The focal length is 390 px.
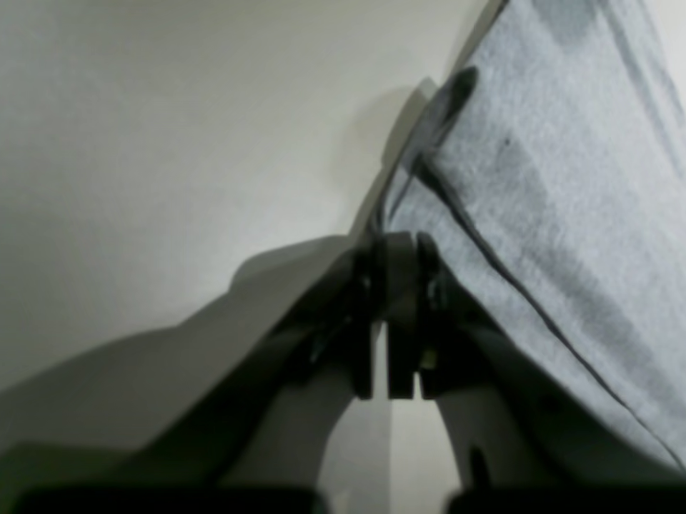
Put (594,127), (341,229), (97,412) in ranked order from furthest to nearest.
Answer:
(594,127) → (341,229) → (97,412)

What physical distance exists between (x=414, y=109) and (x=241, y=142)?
0.067 metres

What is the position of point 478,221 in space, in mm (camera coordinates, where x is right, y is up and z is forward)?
(54, 14, 149)

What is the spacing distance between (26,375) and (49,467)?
19 millimetres

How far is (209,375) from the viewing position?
100mm

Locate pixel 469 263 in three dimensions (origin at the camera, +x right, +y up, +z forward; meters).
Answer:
(0.050, -0.003, 0.148)

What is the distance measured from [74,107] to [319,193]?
6.0 cm

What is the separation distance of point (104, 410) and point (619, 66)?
334 mm

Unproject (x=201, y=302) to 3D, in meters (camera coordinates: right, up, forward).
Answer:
(-0.034, -0.011, 0.101)

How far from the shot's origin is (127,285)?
0.306 ft

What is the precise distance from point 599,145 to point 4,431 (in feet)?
0.910

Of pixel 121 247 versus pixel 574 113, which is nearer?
pixel 121 247

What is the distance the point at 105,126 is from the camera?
3.70 inches

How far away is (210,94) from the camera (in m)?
0.106

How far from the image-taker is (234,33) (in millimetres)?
111

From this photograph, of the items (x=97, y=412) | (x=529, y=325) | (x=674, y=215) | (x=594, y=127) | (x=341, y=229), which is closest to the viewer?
(x=97, y=412)

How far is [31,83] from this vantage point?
0.289ft

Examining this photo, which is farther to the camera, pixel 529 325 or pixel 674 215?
pixel 674 215

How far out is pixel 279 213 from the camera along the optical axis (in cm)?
11.3

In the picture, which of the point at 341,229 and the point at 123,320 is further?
the point at 341,229

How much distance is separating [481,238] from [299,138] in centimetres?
8.0

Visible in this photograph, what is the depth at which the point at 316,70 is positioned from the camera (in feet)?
0.404

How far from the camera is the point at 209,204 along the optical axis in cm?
10.4
